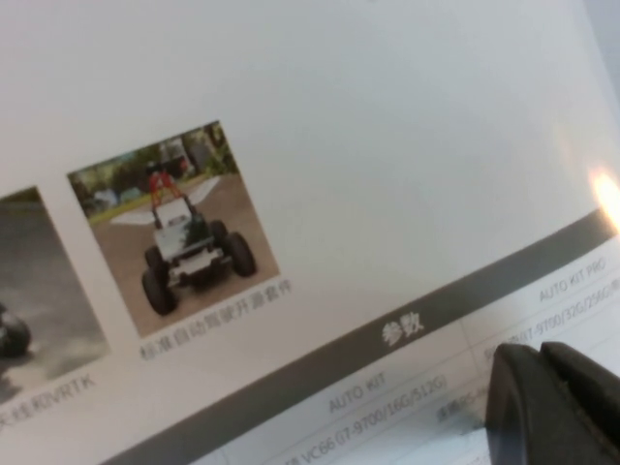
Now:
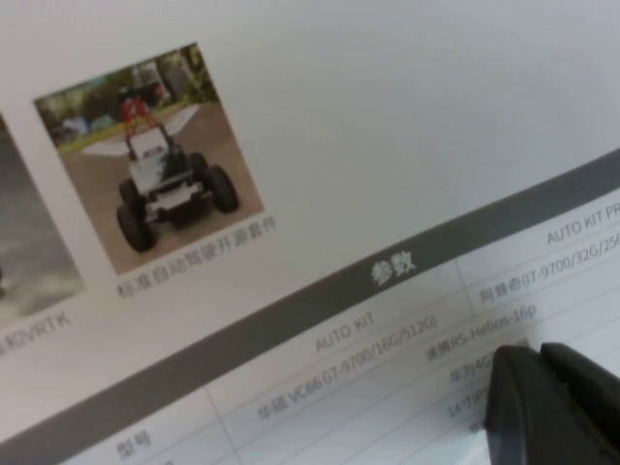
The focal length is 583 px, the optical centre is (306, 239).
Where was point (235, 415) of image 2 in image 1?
out of view
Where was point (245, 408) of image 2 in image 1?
out of view
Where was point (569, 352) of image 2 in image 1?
on the gripper
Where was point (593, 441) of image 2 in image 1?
on the gripper
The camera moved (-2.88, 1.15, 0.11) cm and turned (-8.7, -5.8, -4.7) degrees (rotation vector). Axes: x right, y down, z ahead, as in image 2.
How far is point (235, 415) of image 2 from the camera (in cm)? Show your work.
In image 1: out of view, so can't triangulate
Depth ≈ 11.9 cm
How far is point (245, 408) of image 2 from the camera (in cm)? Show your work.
In image 1: out of view, so can't triangulate
Depth ≈ 12.0 cm
